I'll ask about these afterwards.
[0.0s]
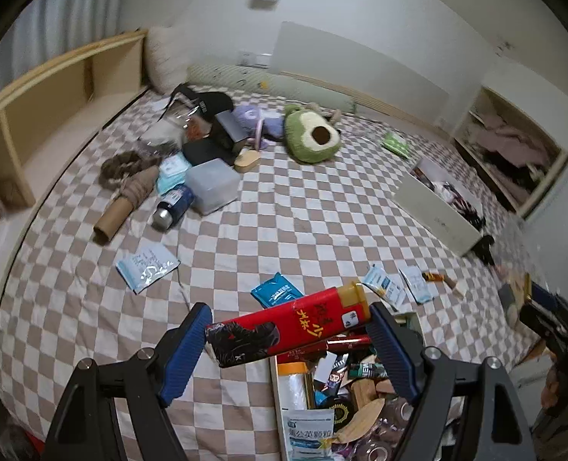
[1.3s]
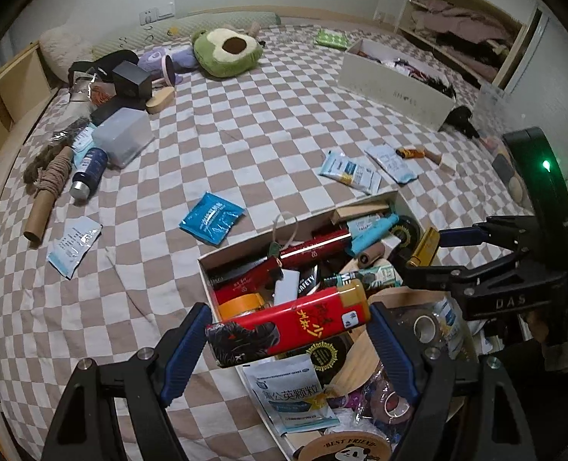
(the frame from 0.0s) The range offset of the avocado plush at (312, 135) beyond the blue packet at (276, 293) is 27 cm.
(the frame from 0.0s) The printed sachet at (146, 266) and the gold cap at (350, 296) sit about 35 cm from each other.
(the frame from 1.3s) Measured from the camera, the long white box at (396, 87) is 46 cm away.
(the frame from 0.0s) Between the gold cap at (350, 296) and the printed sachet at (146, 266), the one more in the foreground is the gold cap.
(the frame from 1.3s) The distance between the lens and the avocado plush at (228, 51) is 46 cm.
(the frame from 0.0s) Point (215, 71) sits 92 cm from the camera.
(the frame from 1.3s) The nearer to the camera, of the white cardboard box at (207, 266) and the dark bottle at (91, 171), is the white cardboard box.
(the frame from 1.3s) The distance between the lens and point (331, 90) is 53 cm.
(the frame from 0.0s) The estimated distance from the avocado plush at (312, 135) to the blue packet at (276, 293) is 48 cm.
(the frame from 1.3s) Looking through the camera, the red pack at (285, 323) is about 10 cm away.
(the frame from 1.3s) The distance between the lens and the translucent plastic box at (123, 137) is 31 cm.
